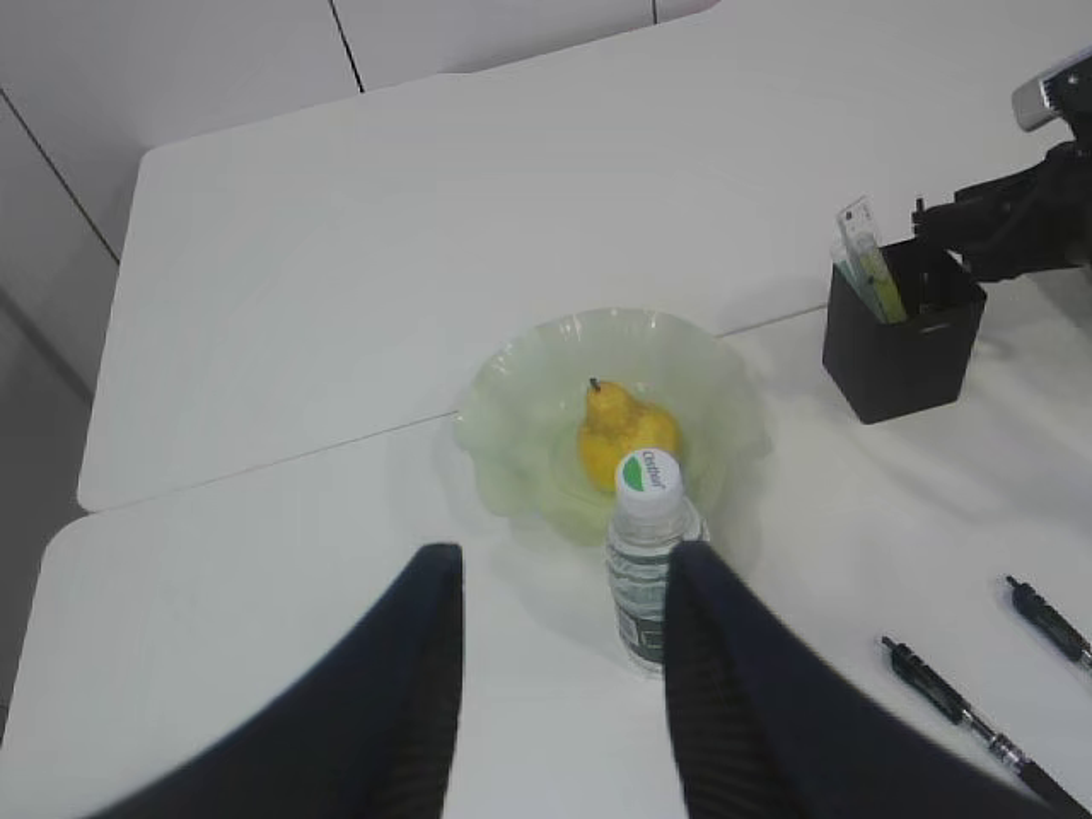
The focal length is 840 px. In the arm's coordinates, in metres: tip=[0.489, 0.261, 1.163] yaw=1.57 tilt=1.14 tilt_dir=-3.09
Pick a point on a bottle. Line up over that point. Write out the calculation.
Bottle: pixel (645, 555)
Spot straight below the gripper: below the picture
Gap right in the picture ≈ 0.014 m
Gap up in the picture ≈ 0.171 m
Picture right, in the arm's axes = (cos(yaw), sin(yaw)) = (cos(1.57), sin(1.57)) = (0.001, 1.000)
Picture up, in the arm's axes = (-sin(yaw), cos(yaw)) = (-1.000, 0.001)
Move = gap right * picture right + gap up * picture up = 0.014 * (0.001, 1.000) + 0.171 * (-1.000, 0.001) = (-0.171, 0.014) m
Goal = tip + move = (0.489, 0.261) + (-0.171, 0.014) = (0.318, 0.275) m
Distance to move = sqrt((-0.171)^2 + 0.014^2) = 0.172 m
Lined up before the move (within 0.02 m)? 0.172 >= 0.02, so no
